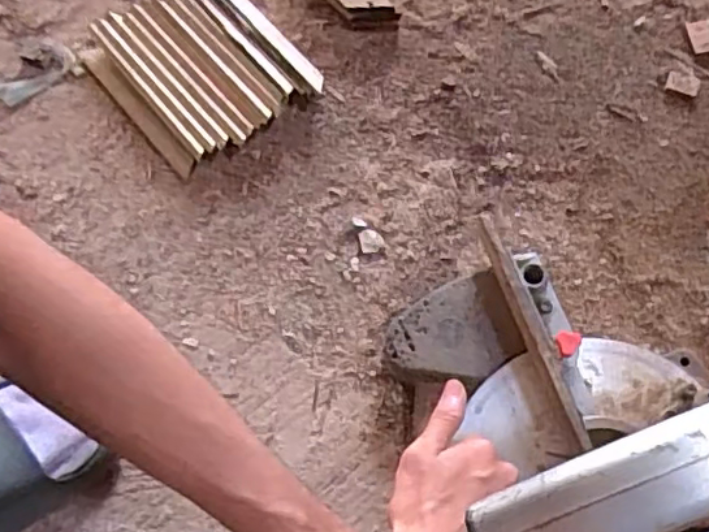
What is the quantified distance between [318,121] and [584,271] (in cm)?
27.8

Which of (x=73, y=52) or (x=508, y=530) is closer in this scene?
(x=508, y=530)

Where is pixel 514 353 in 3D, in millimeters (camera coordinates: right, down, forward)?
(126, 68, 575)

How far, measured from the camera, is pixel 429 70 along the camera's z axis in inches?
28.36

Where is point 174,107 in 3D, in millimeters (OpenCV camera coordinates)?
(-154, -139, 711)

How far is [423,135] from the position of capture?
2.277 ft

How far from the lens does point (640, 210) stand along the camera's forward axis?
0.64m

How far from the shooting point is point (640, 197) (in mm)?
647

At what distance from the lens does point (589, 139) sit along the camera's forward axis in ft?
2.20

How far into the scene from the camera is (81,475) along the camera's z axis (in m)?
0.61

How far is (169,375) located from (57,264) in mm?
77

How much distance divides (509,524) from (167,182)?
499 mm

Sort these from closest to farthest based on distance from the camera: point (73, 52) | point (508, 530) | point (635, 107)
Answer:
1. point (508, 530)
2. point (635, 107)
3. point (73, 52)

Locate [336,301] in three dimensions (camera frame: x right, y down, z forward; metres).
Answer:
(-0.011, 0.031, 0.648)

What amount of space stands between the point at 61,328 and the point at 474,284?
32.4 cm

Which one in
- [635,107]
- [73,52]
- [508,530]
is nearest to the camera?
[508,530]

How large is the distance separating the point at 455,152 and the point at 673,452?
1.477 feet

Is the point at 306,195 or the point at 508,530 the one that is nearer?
the point at 508,530

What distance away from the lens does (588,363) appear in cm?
56.5

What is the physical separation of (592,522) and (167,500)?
0.41 m

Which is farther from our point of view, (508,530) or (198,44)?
(198,44)

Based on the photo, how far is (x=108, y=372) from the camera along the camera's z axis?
1.257 feet

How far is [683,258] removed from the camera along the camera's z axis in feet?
2.04
